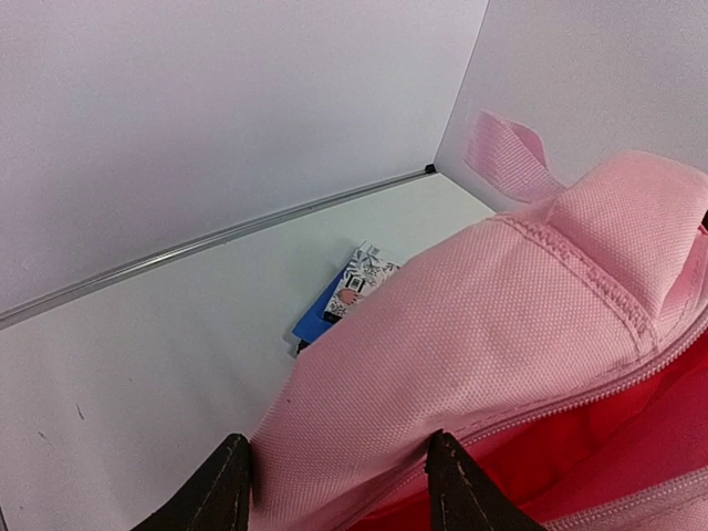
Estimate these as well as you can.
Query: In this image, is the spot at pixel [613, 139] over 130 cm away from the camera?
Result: No.
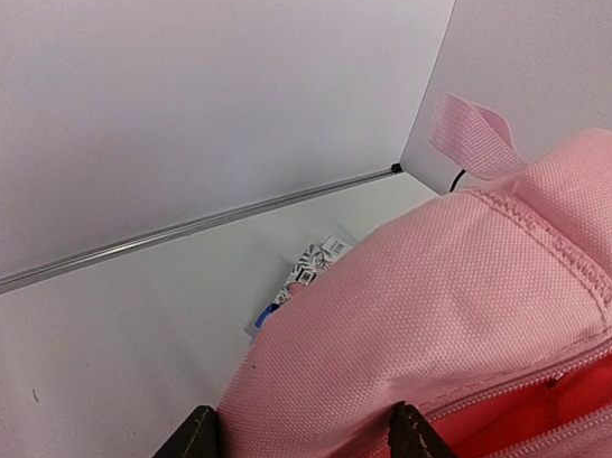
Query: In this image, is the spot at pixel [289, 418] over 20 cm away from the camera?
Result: No.
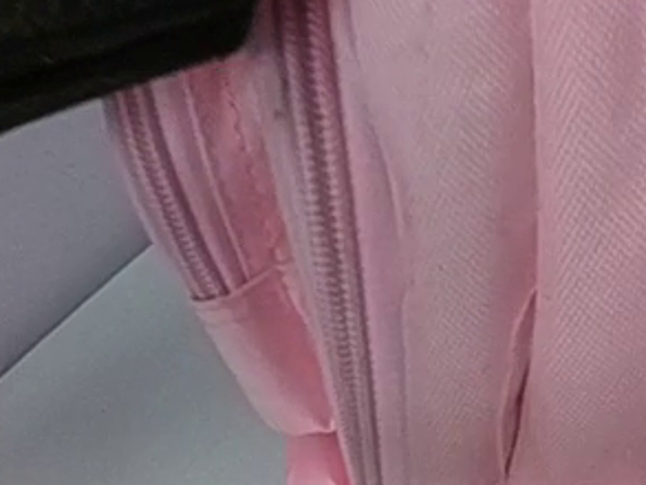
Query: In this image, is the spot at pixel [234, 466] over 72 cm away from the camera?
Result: No.
